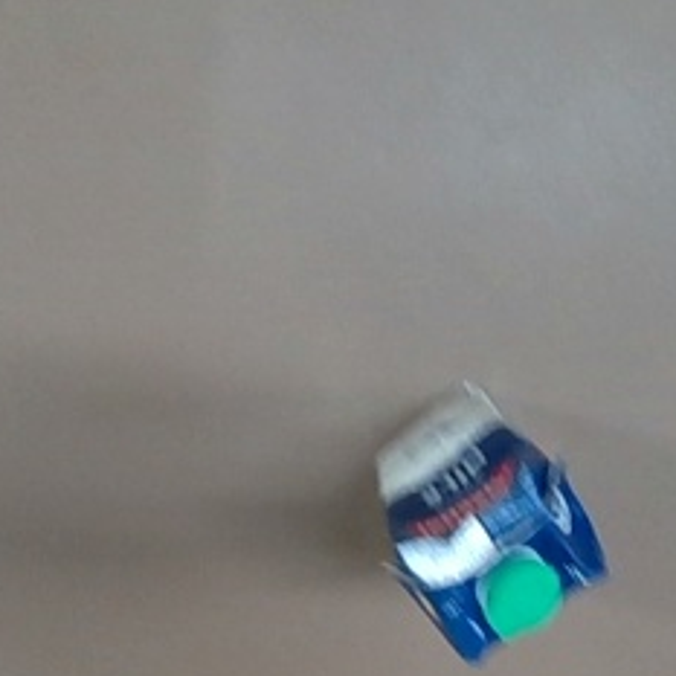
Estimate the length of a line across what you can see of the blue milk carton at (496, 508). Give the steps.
True size ≈ 8.3 cm
Endpoints: (405, 581), (557, 461)
Size in pixels = √((557 − 405)² + (581 − 461)²) = 194 px
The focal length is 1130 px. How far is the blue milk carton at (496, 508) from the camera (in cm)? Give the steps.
Distance from the camera = focal length × true size / size in pixels = 1130 × 8.3 / 194 = 48.3 cm
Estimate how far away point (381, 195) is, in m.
0.62
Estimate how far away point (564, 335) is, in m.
0.64
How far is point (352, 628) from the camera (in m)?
0.68
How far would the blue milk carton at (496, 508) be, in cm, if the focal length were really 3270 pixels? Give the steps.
Distance from the camera = focal length × true size / size in pixels = 3270 × 8.3 / 194 = 139.9 cm
